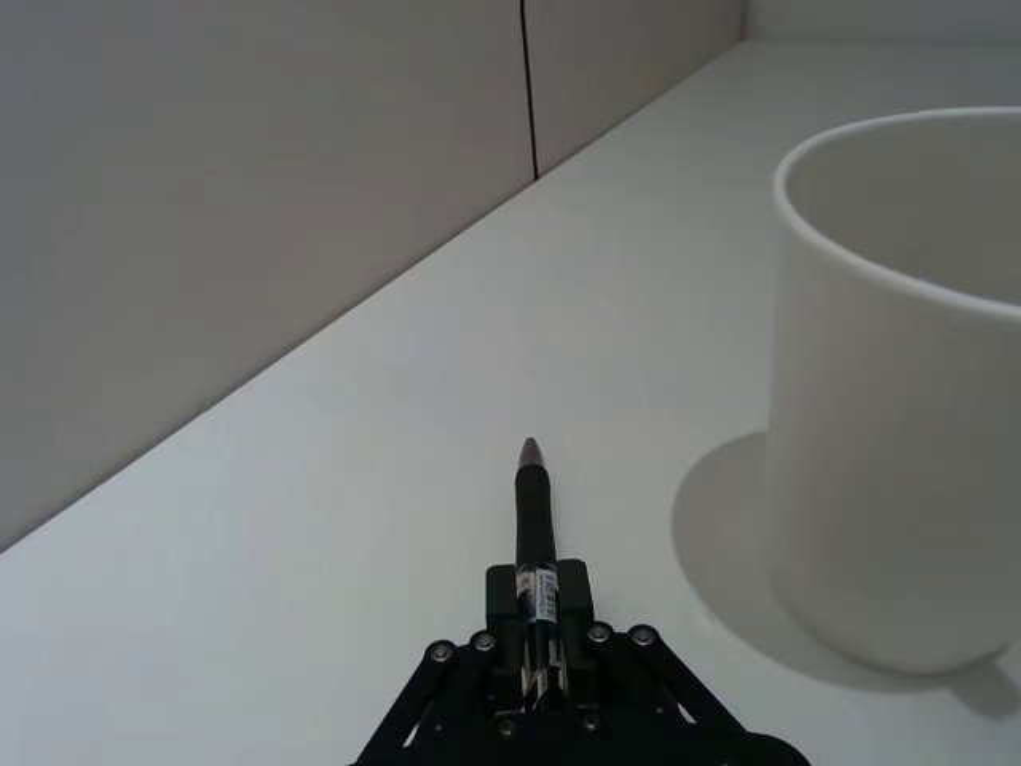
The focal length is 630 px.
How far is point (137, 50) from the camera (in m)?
0.21
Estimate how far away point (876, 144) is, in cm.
13.0
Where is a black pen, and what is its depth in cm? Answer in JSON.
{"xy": [540, 650], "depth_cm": 15.6}
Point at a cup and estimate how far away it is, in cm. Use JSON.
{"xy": [895, 455], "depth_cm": 10.5}
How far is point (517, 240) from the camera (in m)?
0.37
